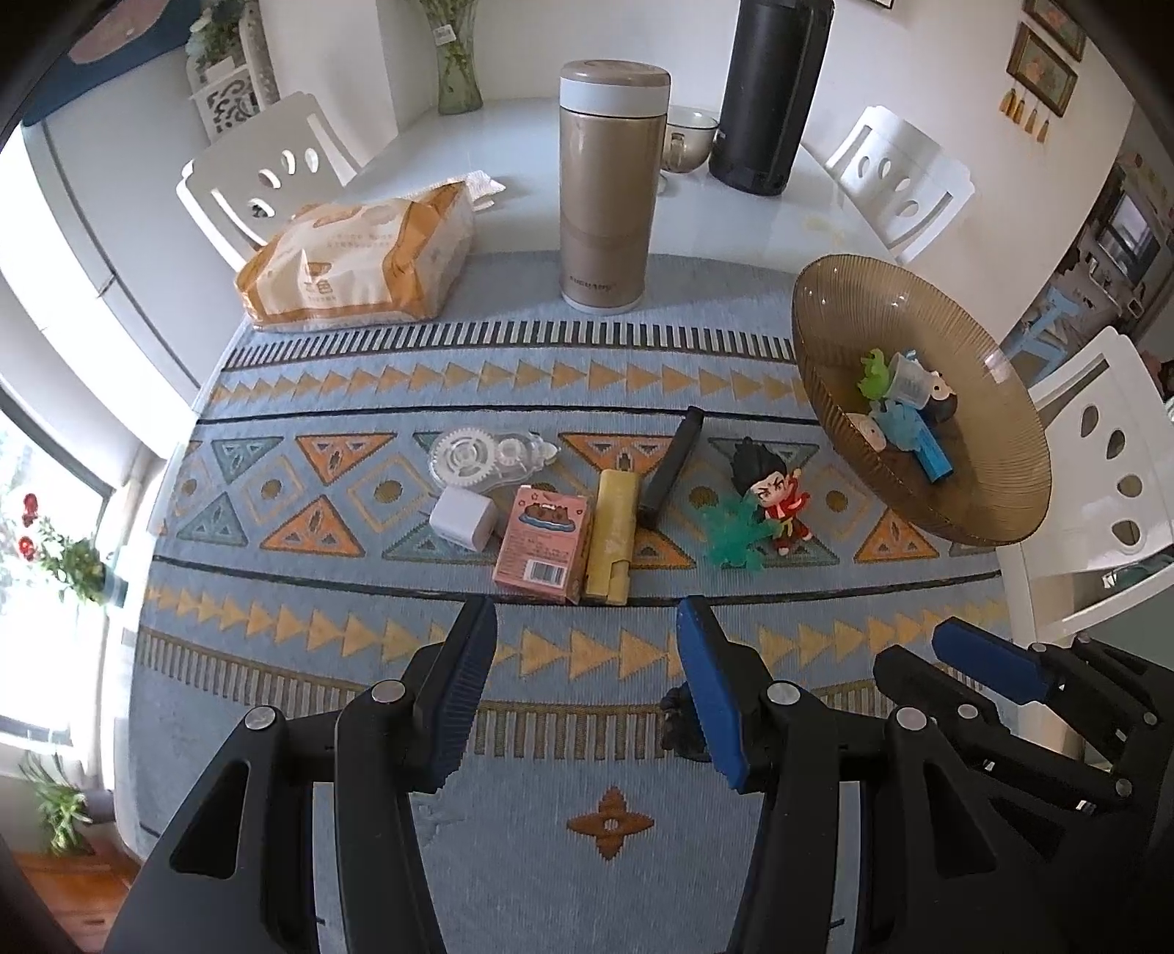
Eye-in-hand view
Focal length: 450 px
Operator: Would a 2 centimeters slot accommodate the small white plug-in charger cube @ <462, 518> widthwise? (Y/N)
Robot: N
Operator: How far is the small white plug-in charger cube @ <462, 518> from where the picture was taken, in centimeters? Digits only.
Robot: 23.5
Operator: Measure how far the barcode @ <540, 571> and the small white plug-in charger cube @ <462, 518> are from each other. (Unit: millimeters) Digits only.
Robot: 50
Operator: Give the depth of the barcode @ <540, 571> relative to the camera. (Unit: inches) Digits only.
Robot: 9.1
